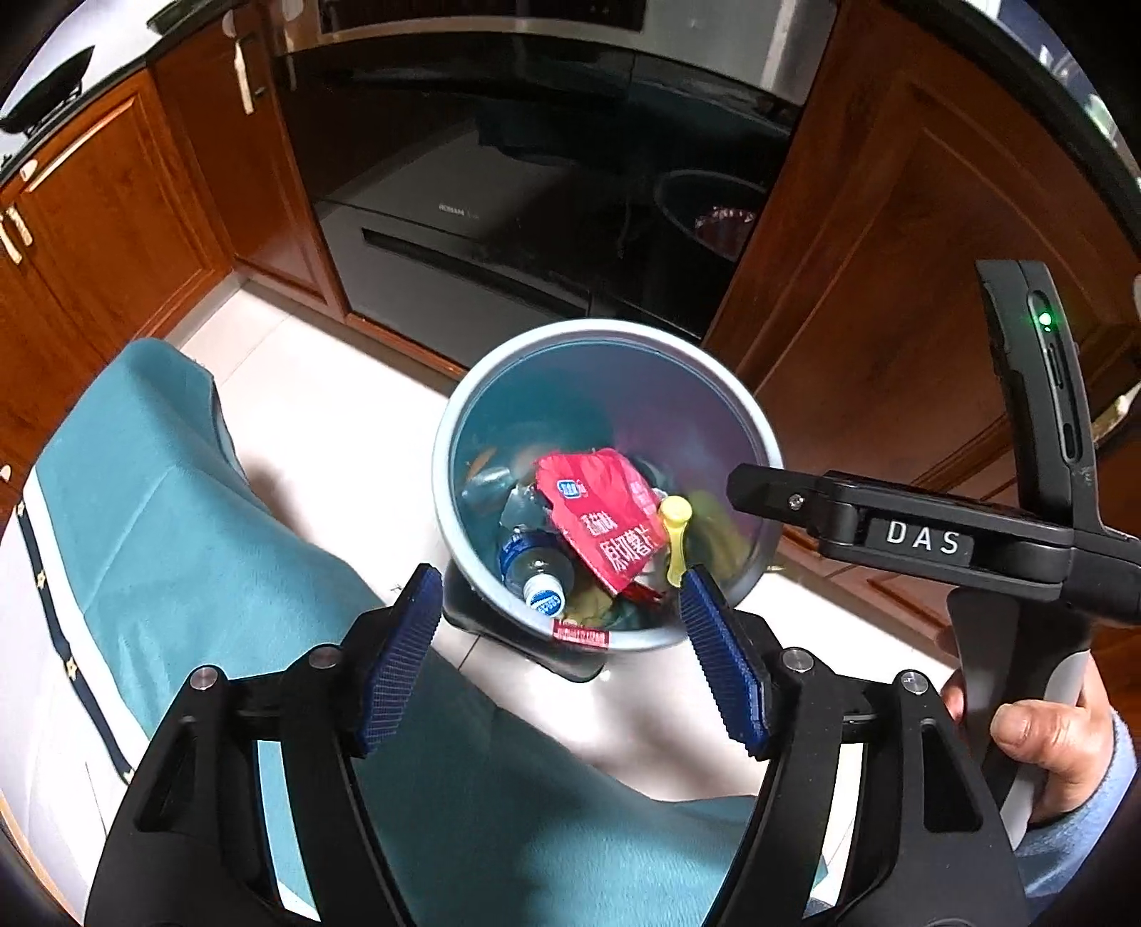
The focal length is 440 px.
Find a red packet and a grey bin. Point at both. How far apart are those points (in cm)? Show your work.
Red packet: at (604, 506), depth ≈ 33.3 cm
Grey bin: at (580, 384), depth ≈ 36.3 cm
Difference in the image plane ≈ 10.0 cm
Depth difference = 36.3 − 33.3 = 3.0 cm
Total distance = √(difference in the image plane² + depth difference²) = √(10.0² + 3.0²) = 10.4 cm
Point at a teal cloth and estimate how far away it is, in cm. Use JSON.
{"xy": [497, 828], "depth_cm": 13.0}
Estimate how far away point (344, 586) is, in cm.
21.8
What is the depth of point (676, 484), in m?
0.42
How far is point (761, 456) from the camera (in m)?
0.29
